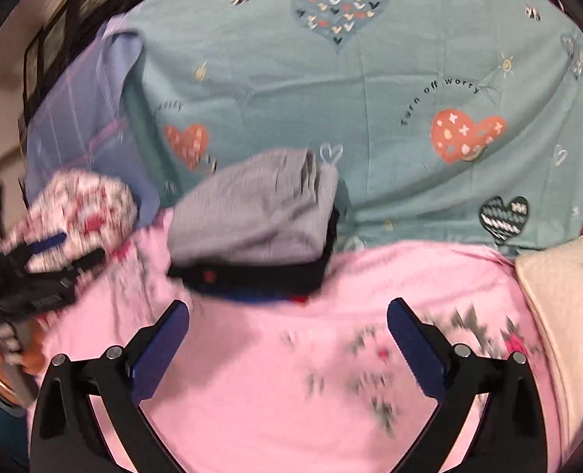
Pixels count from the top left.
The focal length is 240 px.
pixel (165,110) to pixel (366,220) straight line (mm): 515
camera depth of pixel (221,187) (mm): 366
Euclidean distance pixel (419,231) to pixel (319,319) (mm): 280
pixel (165,110) depth from viewpoint (mm): 444
less depth (pixel (191,196) vs pixel (117,359)): pixel (117,359)
distant one of pixel (319,319), pixel (366,220): pixel (366,220)
